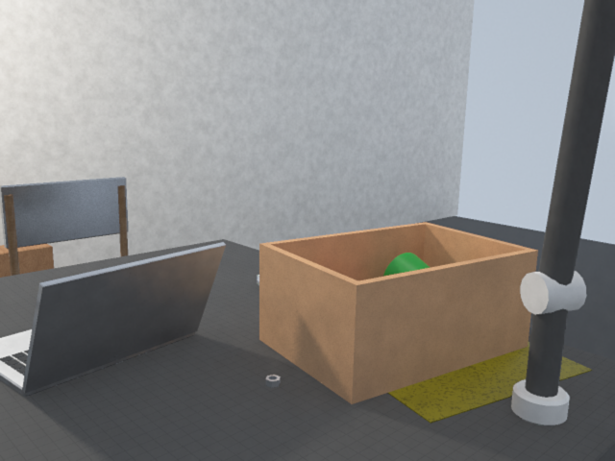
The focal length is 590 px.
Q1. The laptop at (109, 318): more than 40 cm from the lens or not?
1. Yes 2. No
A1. 1

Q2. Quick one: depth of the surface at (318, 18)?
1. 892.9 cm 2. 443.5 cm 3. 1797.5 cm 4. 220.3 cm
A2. 2

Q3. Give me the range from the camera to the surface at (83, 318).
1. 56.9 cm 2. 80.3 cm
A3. 2

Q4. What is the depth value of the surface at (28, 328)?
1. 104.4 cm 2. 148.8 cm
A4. 1

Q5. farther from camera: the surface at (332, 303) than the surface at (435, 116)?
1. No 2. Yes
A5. 1

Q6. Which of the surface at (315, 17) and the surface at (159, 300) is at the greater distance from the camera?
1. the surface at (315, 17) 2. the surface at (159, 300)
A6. 1

